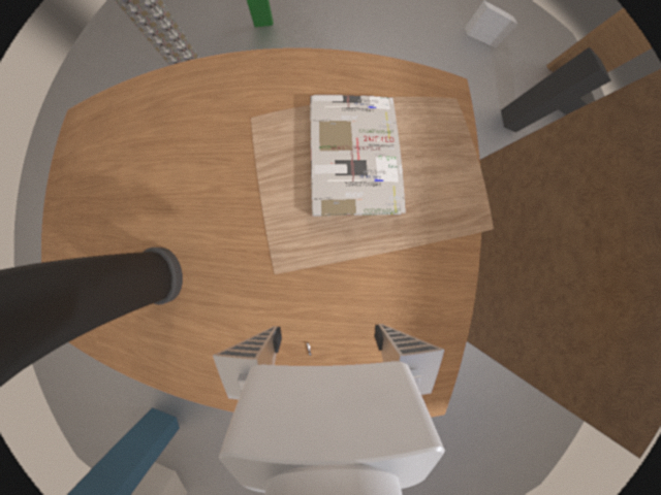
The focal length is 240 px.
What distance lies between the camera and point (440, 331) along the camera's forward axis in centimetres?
32.4

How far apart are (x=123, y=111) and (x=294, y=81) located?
0.375 metres

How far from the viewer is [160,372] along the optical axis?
309mm

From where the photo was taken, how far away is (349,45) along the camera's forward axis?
46.40 inches

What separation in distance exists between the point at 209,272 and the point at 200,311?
0.210 feet

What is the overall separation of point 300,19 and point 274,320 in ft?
6.583

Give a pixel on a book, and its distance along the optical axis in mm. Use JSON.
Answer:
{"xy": [355, 157], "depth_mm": 294}

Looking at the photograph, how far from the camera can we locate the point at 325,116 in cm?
29.1

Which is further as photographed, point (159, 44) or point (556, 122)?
point (159, 44)

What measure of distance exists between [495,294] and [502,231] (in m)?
0.197

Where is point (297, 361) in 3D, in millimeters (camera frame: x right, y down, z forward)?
(-48, 168, 317)

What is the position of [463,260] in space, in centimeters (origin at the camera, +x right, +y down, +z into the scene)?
(20.4, 2.0, 32.3)

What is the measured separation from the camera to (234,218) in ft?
1.017

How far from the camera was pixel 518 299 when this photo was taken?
492 mm

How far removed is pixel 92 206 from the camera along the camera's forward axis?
29.7 centimetres

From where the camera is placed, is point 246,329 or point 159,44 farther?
point 159,44

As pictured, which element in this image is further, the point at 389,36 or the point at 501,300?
the point at 389,36

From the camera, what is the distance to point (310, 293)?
316 millimetres
